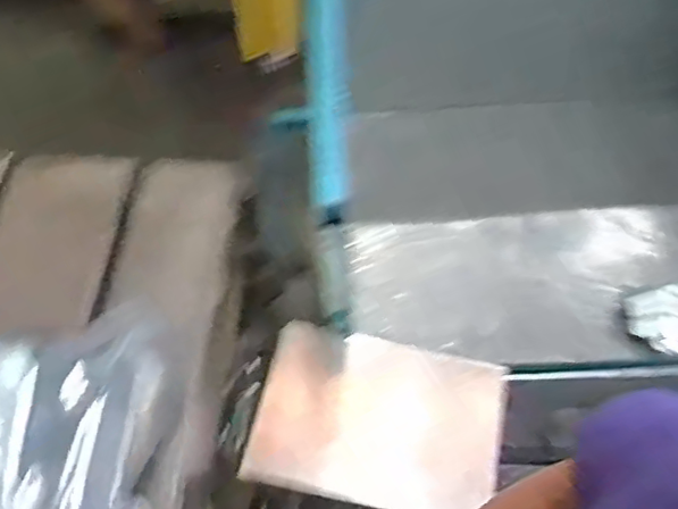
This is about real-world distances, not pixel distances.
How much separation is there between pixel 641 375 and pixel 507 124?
666 millimetres

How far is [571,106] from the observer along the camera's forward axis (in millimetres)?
1345

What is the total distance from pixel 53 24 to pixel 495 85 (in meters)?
1.717

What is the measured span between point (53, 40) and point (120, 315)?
218.5 cm

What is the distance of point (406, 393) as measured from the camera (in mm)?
958

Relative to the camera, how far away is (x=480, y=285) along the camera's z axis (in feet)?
4.379

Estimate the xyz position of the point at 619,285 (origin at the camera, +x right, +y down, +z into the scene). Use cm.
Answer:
(51.0, 5.7, 120.5)

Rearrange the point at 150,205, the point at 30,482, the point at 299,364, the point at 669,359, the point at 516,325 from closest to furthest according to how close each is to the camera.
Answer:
the point at 30,482
the point at 150,205
the point at 299,364
the point at 669,359
the point at 516,325

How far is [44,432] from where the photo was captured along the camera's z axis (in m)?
0.533

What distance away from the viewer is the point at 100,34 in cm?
240.4

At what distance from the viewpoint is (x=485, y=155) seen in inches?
63.67

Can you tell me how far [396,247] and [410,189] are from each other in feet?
1.384

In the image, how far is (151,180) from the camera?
831 mm

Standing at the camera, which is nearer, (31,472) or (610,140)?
(31,472)

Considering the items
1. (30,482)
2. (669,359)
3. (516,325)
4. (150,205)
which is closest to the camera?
(30,482)

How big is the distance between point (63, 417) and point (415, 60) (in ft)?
4.097

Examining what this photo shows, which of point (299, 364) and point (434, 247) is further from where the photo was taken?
point (434, 247)

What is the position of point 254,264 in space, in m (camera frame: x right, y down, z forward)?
(-0.131, 0.015, 1.027)

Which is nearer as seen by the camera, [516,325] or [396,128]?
[516,325]

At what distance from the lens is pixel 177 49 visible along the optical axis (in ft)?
8.049

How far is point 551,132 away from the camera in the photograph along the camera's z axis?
4.749 ft

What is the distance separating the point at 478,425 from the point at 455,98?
869mm

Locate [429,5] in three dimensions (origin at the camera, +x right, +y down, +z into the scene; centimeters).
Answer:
(19.8, -54.2, 145.7)
